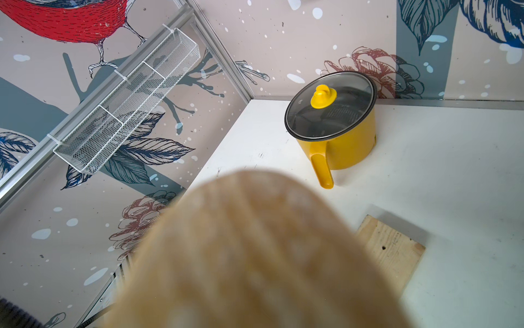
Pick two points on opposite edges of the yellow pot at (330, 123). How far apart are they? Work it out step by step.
Real span ≈ 18.7 cm
Opposite edges: (315, 81), (362, 159)
Span in pixels = √((362 - 315)² + (159 - 81)²) = 91 px
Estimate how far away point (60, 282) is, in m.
0.561
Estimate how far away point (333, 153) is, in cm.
34.9
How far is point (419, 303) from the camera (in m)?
0.251
